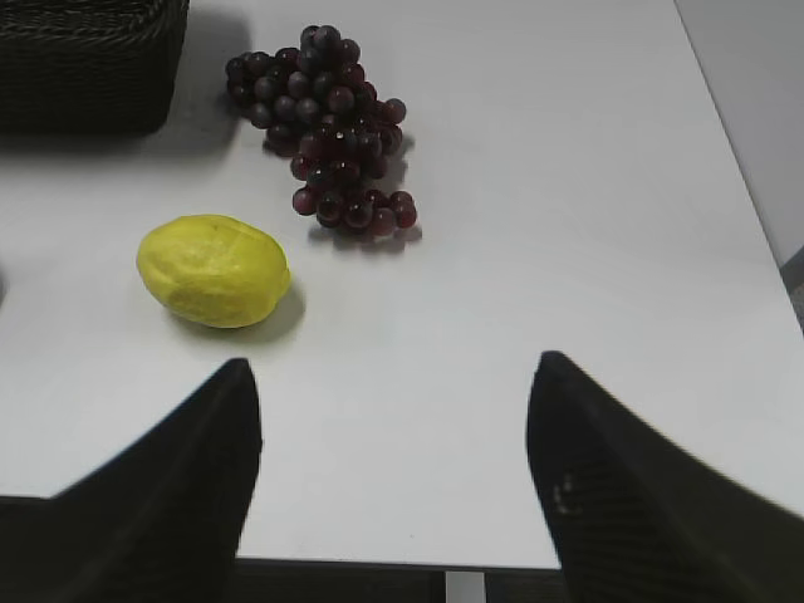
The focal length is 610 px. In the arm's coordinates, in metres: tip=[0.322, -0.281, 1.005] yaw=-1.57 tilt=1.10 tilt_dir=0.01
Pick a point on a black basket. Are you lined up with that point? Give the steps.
Black basket: at (88, 64)
Spot straight below the gripper: below the picture
Error right in the picture: about -0.202 m
Error up in the picture: about 0.318 m
Picture right, in the arm's axes = (cos(yaw), sin(yaw)) = (cos(-1.57), sin(-1.57)) = (0.001, -1.000)
Picture up, in the arm's axes = (-sin(yaw), cos(yaw)) = (1.000, 0.001)
Move = error right * picture right + error up * picture up = -0.202 * (0.001, -1.000) + 0.318 * (1.000, 0.001) = (0.318, 0.202) m
Goal = tip + move = (0.322, -0.281) + (0.318, 0.202) = (0.640, -0.079) m
Length of the move = sqrt(0.318^2 + 0.202^2) = 0.377 m
Lined up (within 0.02 m)? 0.377 >= 0.02, so no
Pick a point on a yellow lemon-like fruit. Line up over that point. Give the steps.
Yellow lemon-like fruit: at (215, 269)
Spot straight below the gripper: below the picture
Error right in the picture: about -0.101 m
Error up in the picture: about 0.167 m
Picture right, in the arm's axes = (cos(yaw), sin(yaw)) = (cos(-1.57), sin(-1.57)) = (0.001, -1.000)
Picture up, in the arm's axes = (-sin(yaw), cos(yaw)) = (1.000, 0.001)
Move = error right * picture right + error up * picture up = -0.101 * (0.001, -1.000) + 0.167 * (1.000, 0.001) = (0.167, 0.101) m
Goal = tip + move = (0.322, -0.281) + (0.167, 0.101) = (0.489, -0.180) m
Length of the move = sqrt(0.167^2 + 0.101^2) = 0.195 m
Lined up to begin with (within 0.02 m)? 0.195 >= 0.02, so no
